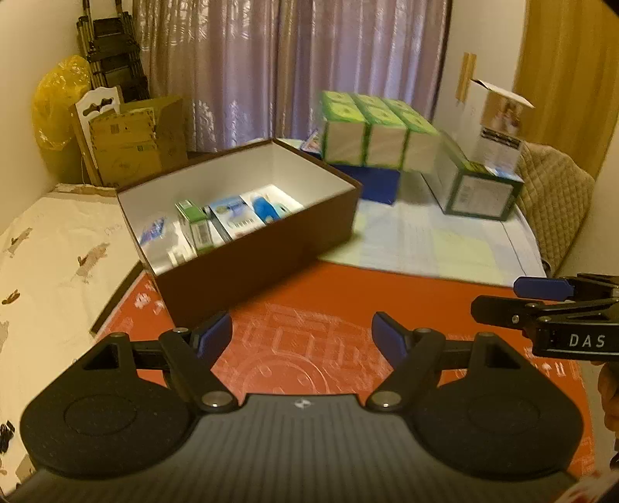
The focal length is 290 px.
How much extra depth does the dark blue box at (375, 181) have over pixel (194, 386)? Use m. approximately 0.534 meters
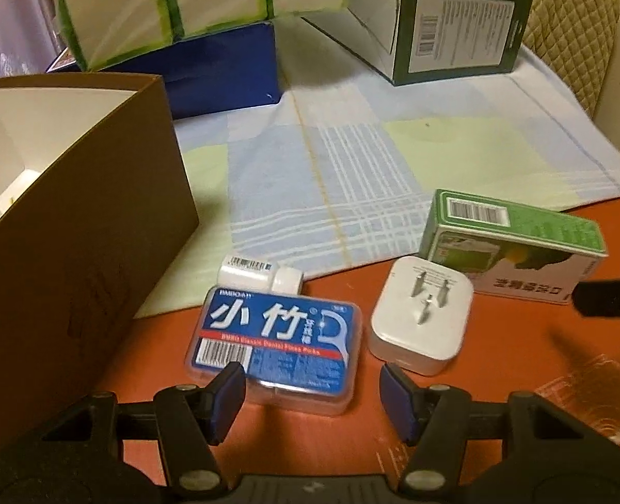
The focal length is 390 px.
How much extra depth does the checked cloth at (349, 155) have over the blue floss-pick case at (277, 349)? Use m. approximately 0.131 meters
